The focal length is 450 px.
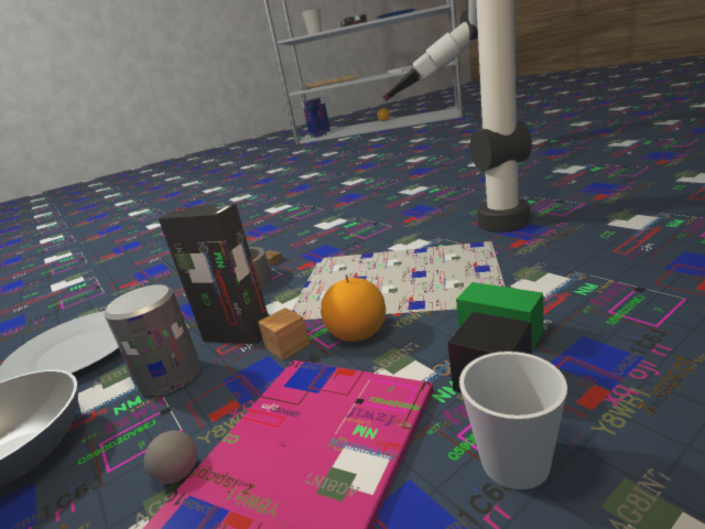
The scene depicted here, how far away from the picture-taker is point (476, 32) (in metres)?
1.073

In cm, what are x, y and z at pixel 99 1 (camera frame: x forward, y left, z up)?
(229.3, 129.0, 134.1)

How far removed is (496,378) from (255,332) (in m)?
0.321

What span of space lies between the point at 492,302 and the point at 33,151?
2590 millimetres

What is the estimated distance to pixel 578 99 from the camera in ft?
6.374

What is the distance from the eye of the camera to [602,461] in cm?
33.8

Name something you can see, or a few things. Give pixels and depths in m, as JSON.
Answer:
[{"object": "cube", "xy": [284, 333], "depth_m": 0.528}, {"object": "ball", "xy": [170, 456], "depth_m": 0.374}, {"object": "plate", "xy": [63, 347], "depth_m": 0.659}, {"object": "can", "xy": [153, 339], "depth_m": 0.483}]

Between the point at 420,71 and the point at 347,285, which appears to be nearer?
the point at 347,285

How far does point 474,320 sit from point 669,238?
401mm

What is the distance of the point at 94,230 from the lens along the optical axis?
4.334 feet

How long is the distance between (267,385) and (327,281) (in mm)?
247

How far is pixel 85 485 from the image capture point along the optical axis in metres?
0.409

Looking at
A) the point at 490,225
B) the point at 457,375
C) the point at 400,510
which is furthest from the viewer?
the point at 490,225

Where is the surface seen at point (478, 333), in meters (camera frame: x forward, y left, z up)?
(0.416, -0.117, -0.064)

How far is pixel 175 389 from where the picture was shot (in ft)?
1.675

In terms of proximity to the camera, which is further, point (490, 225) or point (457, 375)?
point (490, 225)

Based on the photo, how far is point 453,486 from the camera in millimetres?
341

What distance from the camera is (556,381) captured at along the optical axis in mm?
320
